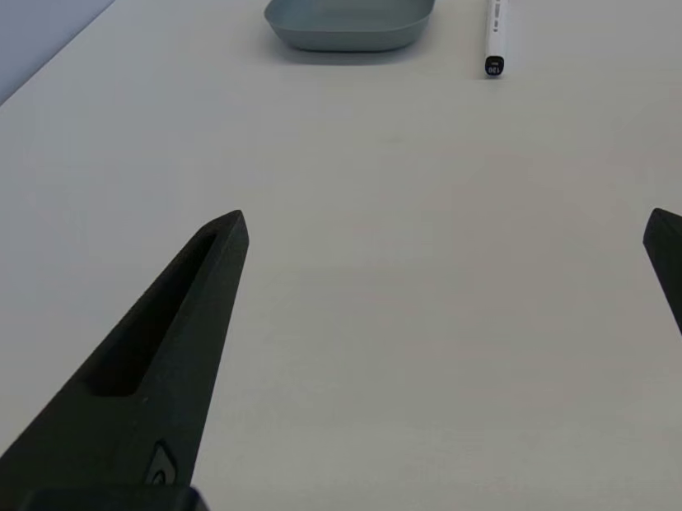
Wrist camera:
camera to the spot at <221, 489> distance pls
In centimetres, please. The camera is 18.5 centimetres from the spot at <221, 489>.
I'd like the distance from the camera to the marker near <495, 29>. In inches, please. Depth: 15.4 inches.
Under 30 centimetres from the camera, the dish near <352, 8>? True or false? False.
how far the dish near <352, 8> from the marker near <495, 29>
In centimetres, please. Estimated: 13.5 centimetres.
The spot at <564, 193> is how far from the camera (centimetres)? It's roughly 27.0 centimetres from the lens.
